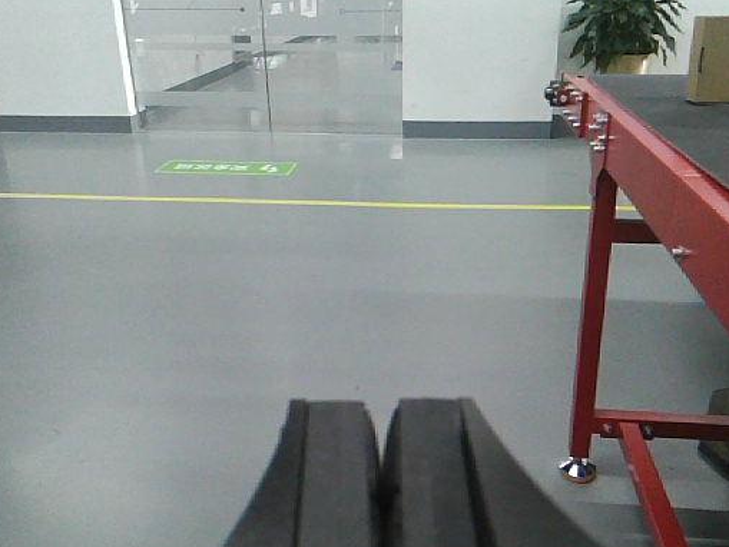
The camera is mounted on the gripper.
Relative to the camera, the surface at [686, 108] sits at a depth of 1.28 m.
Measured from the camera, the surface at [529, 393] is 1.80 m away.
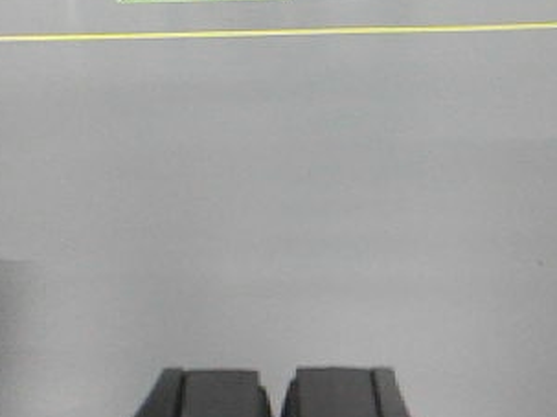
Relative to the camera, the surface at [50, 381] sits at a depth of 1.56 m.
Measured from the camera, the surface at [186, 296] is 1.77 m away.
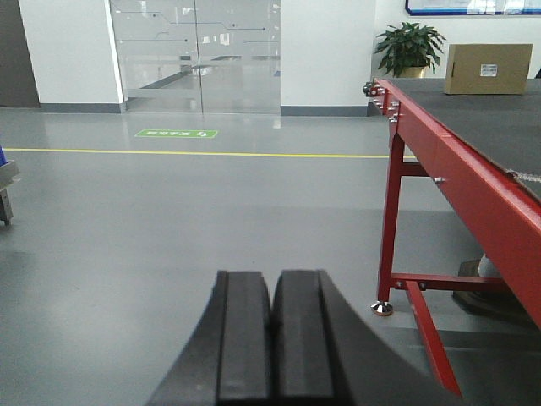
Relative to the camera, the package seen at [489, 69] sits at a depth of 1.32 m.
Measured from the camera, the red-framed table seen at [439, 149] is 0.87 m away.
